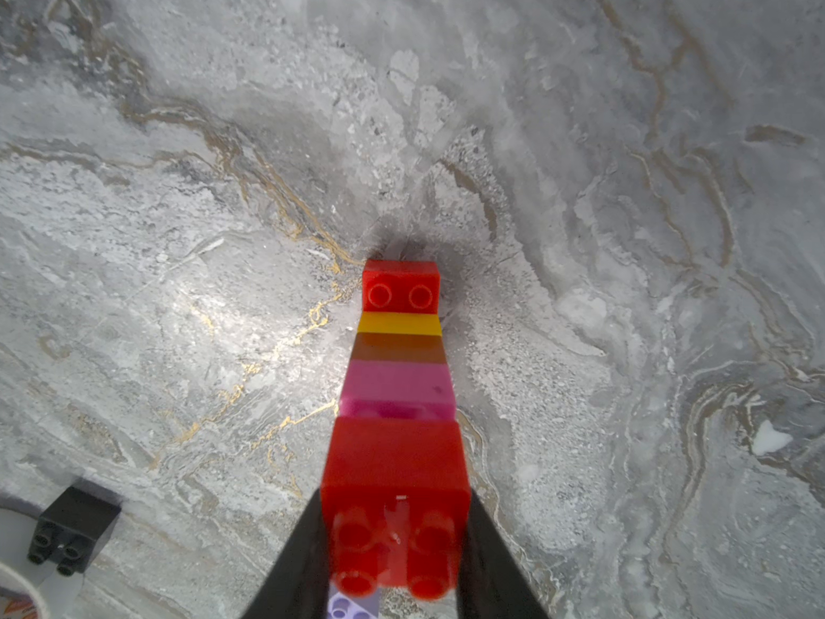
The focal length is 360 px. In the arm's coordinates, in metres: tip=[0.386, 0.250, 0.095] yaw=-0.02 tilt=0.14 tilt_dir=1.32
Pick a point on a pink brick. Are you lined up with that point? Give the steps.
Pink brick: at (389, 388)
Where the gripper would land: (399, 509)
Gap right in the picture ≈ -0.002 m
Gap up in the picture ≈ 0.024 m
Picture right, in the arm's axes = (cos(yaw), sin(yaw)) = (cos(-0.02), sin(-0.02)) = (1.000, -0.020)
Picture up, in the arm's axes = (-sin(yaw), cos(yaw)) = (0.020, 1.000)
Move = gap right × picture right + gap up × picture up = -0.002 × (1.000, -0.020) + 0.024 × (0.020, 1.000) = (-0.002, 0.024) m
Target = tip + move = (0.386, 0.250) + (-0.002, 0.024) = (0.384, 0.274) m
Length of the move = √((-0.002)² + 0.024²) = 0.024 m
Lined up (within 0.02 m)? 0.024 ≥ 0.02, so no
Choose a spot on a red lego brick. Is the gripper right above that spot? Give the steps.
Red lego brick: at (400, 284)
Where the gripper would land: (399, 509)
Gap right in the picture ≈ 0.002 m
Gap up in the picture ≈ 0.041 m
Picture right, in the arm's axes = (cos(yaw), sin(yaw)) = (cos(-0.02), sin(-0.02)) = (1.000, -0.020)
Picture up, in the arm's axes = (-sin(yaw), cos(yaw)) = (0.020, 1.000)
Move = gap right × picture right + gap up × picture up = 0.002 × (1.000, -0.020) + 0.041 × (0.020, 1.000) = (0.003, 0.041) m
Target = tip + move = (0.386, 0.250) + (0.003, 0.041) = (0.389, 0.291) m
Length of the move = √(0.003² + 0.041²) = 0.041 m
Lined up (within 0.02 m)? 0.041 ≥ 0.02, so no
